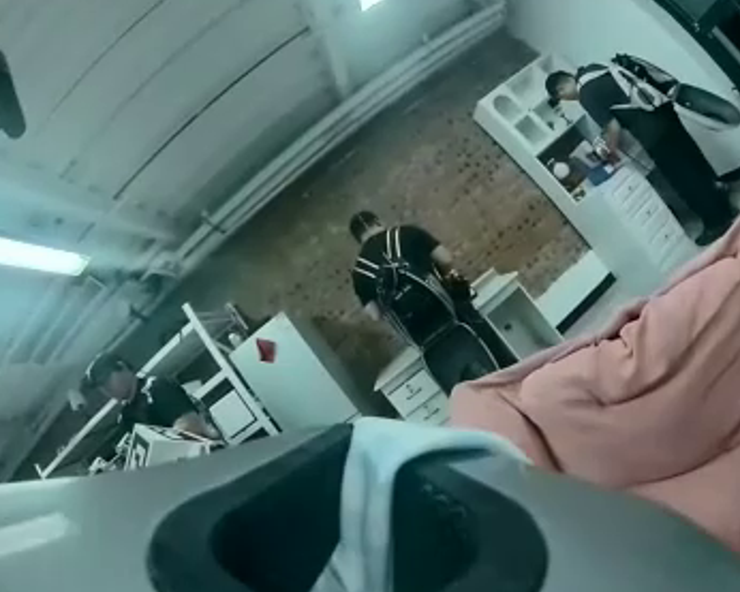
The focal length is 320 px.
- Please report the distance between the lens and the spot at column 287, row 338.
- 83.0 inches
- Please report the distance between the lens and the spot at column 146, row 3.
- 39.1 inches
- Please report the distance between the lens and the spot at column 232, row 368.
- 83.0 inches
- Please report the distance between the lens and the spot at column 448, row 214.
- 103.6 inches
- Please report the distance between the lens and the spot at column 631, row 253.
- 81.5 inches
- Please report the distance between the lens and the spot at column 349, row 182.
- 106.9 inches
